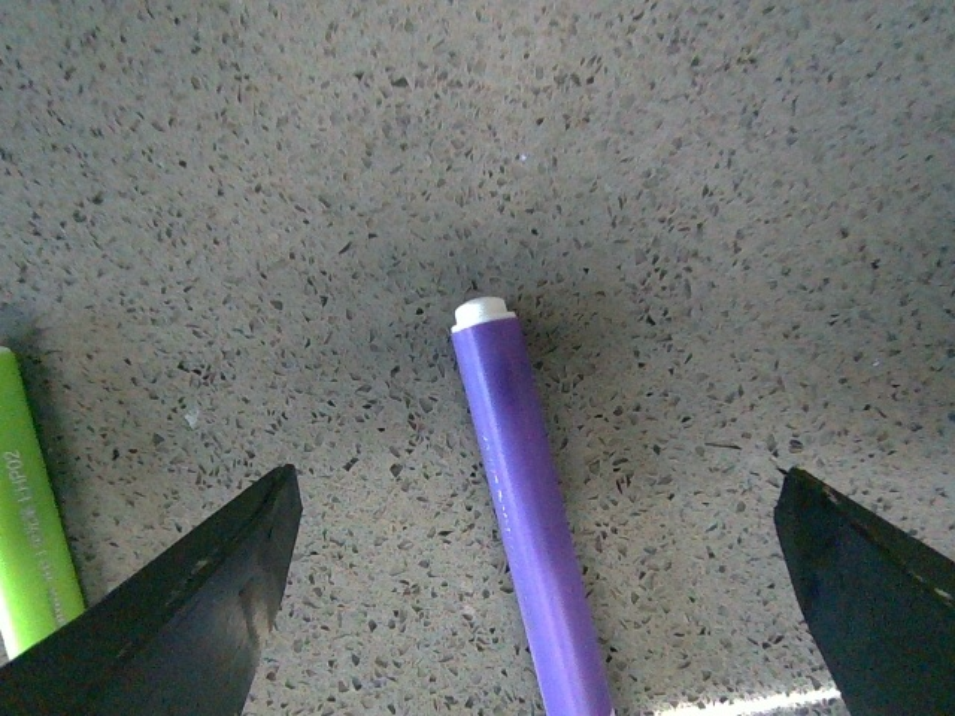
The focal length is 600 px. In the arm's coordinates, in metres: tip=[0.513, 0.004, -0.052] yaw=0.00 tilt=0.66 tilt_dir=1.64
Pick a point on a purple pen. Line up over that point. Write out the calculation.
Purple pen: pixel (488, 342)
Spot straight below the gripper: (523, 482)
Gap right in the picture ≈ -0.008 m
Gap up in the picture ≈ 0.030 m
Picture right, in the arm's axes = (cos(yaw), sin(yaw)) = (cos(0.00), sin(0.00)) = (1.000, 0.000)
Picture up, in the arm's axes = (-sin(yaw), cos(yaw)) = (0.000, 1.000)
Move = gap right * picture right + gap up * picture up = -0.008 * (1.000, 0.000) + 0.030 * (0.000, 1.000) = (-0.008, 0.030) m
Goal = tip + move = (0.513, 0.004) + (-0.008, 0.030) = (0.505, 0.034) m
Length of the move = sqrt((-0.008)^2 + 0.030^2) = 0.031 m
Lined up already (within 0.02 m)? 0.031 >= 0.02, so no
